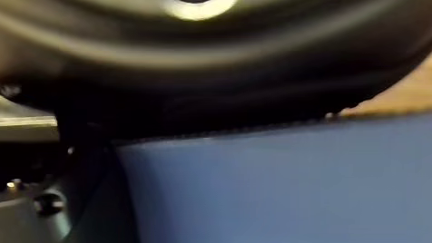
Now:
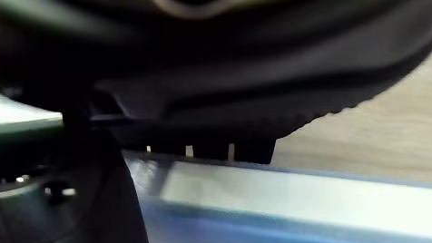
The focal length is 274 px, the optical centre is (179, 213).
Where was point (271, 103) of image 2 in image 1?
on the gripper
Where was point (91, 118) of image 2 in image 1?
on the gripper
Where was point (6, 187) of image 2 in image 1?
on the gripper
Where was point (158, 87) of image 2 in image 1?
on the gripper
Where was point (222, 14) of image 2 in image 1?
on the gripper
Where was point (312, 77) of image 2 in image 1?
on the gripper
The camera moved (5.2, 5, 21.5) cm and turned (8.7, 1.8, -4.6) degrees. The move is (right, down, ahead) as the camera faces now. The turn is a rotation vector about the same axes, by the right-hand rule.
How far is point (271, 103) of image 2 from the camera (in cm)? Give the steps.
Match in image 1: it moves with the camera, so can't triangulate
Estimated depth: about 5.6 cm
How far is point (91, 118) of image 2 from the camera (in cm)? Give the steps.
Match in image 1: it moves with the camera, so can't triangulate
Estimated depth: about 5.7 cm
